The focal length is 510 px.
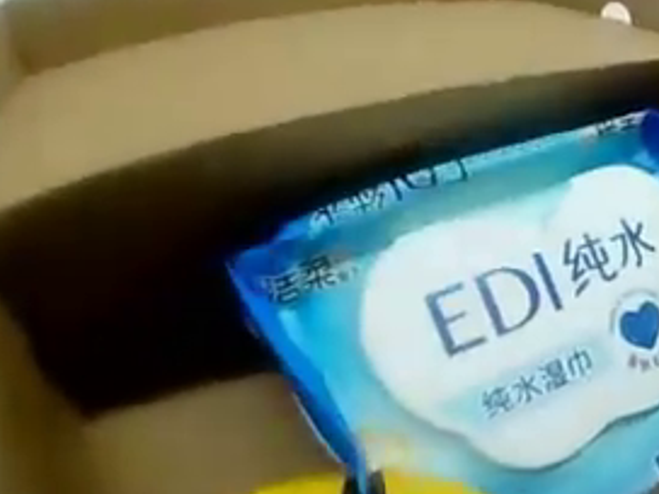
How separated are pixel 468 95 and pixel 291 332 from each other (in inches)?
3.01

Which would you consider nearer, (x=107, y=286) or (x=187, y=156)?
(x=187, y=156)

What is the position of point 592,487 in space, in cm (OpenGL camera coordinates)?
(7.1, -6.7, -11.6)

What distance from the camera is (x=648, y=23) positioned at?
0.207 meters

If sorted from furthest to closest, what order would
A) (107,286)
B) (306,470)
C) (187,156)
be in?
(306,470) > (107,286) > (187,156)

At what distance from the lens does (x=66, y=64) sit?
0.207 meters

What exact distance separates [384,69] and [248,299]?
7.3cm

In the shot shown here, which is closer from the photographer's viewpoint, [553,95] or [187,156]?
[187,156]

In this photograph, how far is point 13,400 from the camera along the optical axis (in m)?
0.099

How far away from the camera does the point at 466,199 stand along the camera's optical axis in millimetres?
137

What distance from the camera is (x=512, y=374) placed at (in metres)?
0.121

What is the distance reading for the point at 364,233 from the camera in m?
0.133

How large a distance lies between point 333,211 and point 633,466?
11.2cm

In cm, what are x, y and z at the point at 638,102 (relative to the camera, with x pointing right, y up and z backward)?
(11.4, 5.4, -16.0)

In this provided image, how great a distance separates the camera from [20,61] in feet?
0.640

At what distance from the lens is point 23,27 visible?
190 mm

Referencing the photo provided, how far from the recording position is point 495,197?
138 mm

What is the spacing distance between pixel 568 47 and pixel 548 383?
113 millimetres

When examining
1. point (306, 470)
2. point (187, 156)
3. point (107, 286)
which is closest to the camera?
point (187, 156)

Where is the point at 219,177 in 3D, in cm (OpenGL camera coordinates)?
(-2.6, 1.6, -11.6)

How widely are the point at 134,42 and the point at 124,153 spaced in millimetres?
146

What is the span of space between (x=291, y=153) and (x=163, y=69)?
0.266 ft

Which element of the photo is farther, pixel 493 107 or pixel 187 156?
pixel 493 107
